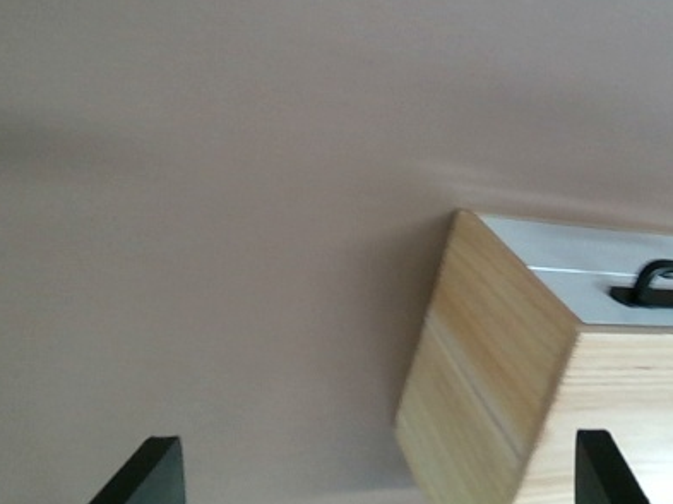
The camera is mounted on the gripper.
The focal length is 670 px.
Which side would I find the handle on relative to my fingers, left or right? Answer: right
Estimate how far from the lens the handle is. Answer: 0.507 m
